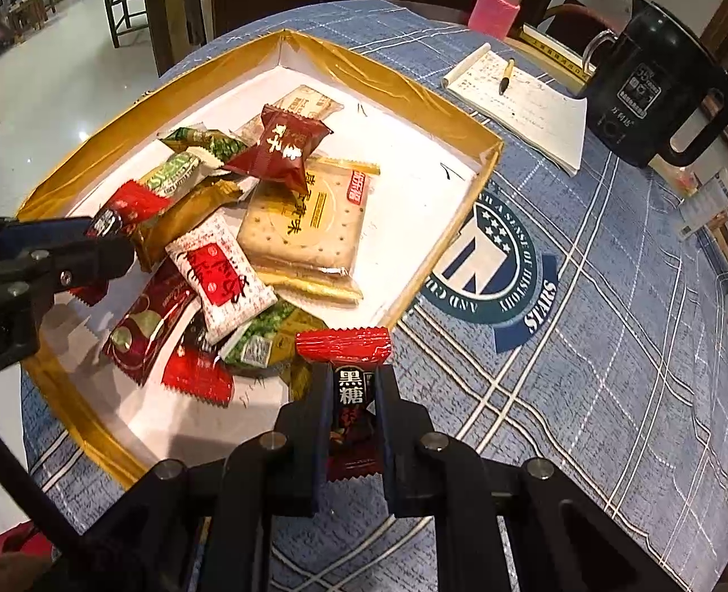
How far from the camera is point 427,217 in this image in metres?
0.235

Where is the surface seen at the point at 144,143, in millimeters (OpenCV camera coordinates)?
(-168, -116, 208)

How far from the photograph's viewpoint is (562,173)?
305mm

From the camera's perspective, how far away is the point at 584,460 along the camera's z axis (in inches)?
7.53

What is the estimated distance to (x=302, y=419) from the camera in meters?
0.086

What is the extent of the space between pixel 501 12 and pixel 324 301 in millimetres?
623

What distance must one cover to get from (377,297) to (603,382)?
0.634ft

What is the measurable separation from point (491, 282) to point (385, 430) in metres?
0.172

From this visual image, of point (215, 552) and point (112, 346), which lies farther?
point (112, 346)

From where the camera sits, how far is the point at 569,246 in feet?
0.864

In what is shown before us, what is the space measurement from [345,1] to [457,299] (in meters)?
0.601

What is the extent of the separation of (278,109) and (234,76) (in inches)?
4.07

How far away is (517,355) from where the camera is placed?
0.212 meters

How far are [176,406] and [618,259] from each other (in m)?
0.382

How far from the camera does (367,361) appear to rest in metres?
0.129

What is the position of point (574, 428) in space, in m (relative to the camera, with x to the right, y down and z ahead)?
(0.148, 0.094, 0.199)

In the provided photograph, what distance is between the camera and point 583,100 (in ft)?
1.182

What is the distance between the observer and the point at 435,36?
1.242 feet

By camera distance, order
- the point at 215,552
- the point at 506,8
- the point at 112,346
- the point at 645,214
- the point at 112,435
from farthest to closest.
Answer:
the point at 506,8 > the point at 645,214 > the point at 112,346 > the point at 112,435 > the point at 215,552

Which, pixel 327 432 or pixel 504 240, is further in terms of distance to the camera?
pixel 504 240

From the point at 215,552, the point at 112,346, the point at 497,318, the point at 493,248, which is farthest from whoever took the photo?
the point at 493,248

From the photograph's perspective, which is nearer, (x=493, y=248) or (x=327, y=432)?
(x=327, y=432)

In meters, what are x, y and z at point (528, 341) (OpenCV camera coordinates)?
(0.113, 0.031, 0.218)
